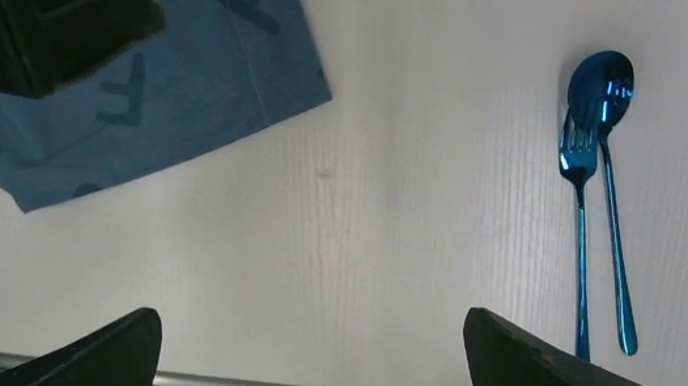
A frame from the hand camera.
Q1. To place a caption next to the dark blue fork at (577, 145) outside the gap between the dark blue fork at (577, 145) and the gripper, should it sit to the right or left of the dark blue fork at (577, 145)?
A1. Right

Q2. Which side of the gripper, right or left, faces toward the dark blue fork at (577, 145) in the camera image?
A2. Right

